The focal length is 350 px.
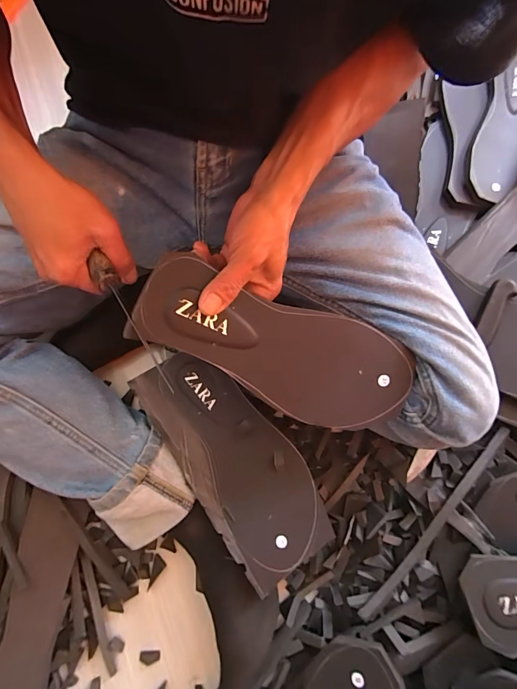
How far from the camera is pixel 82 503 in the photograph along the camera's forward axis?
42.2 cm

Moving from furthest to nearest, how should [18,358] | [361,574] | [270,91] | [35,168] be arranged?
[361,574] > [18,358] > [270,91] > [35,168]

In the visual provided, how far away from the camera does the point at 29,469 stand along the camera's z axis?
36.8 centimetres

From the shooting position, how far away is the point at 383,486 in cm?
43.4

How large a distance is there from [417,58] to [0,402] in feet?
1.557

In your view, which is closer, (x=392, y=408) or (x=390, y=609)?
(x=392, y=408)

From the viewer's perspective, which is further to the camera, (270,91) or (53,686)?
(53,686)

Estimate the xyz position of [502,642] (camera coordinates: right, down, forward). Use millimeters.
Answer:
(228, 279, 334)

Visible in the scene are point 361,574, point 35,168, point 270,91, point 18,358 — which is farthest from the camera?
point 361,574

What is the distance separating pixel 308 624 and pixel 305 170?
480mm

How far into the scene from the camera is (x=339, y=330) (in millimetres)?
321

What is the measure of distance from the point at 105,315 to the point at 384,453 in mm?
401

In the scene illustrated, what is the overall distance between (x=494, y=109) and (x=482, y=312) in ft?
1.032

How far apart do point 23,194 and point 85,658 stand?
19.23 inches

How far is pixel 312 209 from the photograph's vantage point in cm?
36.6

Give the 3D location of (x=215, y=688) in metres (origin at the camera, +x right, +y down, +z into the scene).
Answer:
(-0.048, 0.386, 0.406)

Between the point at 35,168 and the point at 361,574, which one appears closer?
the point at 35,168

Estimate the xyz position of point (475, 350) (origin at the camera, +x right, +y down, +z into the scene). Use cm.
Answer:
(19.9, 0.5, 32.3)

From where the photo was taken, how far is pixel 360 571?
401 mm

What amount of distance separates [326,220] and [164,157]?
17.2 centimetres

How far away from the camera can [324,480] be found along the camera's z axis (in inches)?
16.94

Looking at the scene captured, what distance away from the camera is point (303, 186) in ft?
0.970

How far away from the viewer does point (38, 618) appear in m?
0.376
